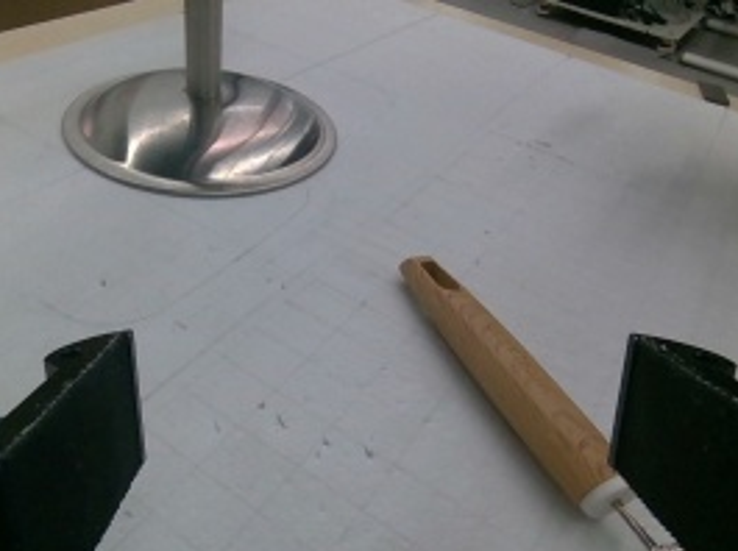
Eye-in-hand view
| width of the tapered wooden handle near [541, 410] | 0.019 m. |
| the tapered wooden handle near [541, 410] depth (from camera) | 0.195 m. |
